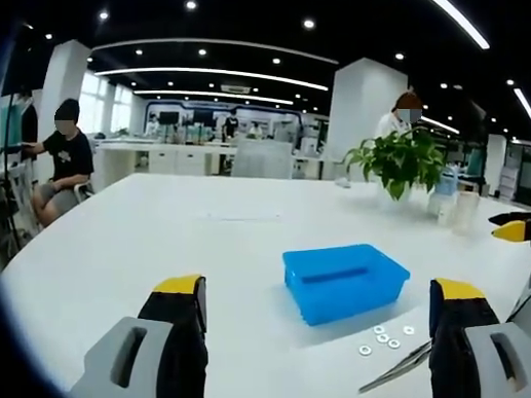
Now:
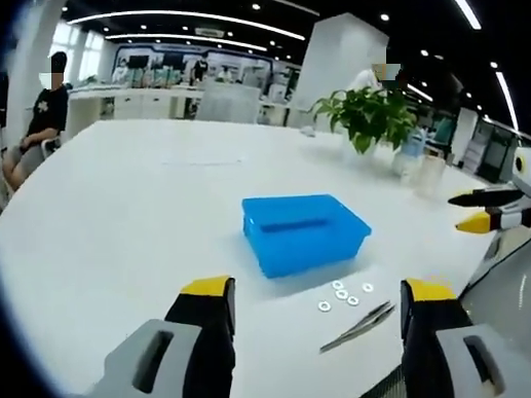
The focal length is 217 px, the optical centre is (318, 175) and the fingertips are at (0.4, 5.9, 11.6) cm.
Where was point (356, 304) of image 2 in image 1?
[397, 347]
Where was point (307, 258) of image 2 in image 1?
[348, 305]
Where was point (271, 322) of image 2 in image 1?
[312, 366]
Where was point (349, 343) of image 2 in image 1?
[389, 384]
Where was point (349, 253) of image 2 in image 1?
[390, 298]
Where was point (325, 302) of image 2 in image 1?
[365, 346]
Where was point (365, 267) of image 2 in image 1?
[406, 311]
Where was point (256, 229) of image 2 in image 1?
[297, 281]
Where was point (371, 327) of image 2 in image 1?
[411, 368]
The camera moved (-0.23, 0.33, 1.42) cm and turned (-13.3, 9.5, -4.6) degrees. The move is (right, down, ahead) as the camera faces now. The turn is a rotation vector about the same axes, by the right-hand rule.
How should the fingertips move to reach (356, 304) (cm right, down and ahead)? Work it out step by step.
Match in image 1: (397, 347)
Lens distortion: too large to triangulate
Depth by eye ≈ 23.6 cm
Right of the camera ≈ 4.8 cm
Down from the camera ≈ 16.4 cm
From the fingertips = (right, down, depth) − fingertips = (4.8, 16.4, 23.6) − (0.4, 5.9, 11.6) = (4.4, 10.5, 12.0) cm
If I closed now, would that point be between the fingertips? no
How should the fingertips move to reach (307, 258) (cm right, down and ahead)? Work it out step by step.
Match in image 1: (348, 305)
Lens distortion: too large to triangulate
Depth by eye ≈ 26.0 cm
Right of the camera ≈ -1.4 cm
Down from the camera ≈ 10.5 cm
From the fingertips = (right, down, depth) − fingertips = (-1.4, 10.5, 26.0) − (0.4, 5.9, 11.6) = (-1.8, 4.6, 14.4) cm
If I closed now, would that point be between the fingertips? no
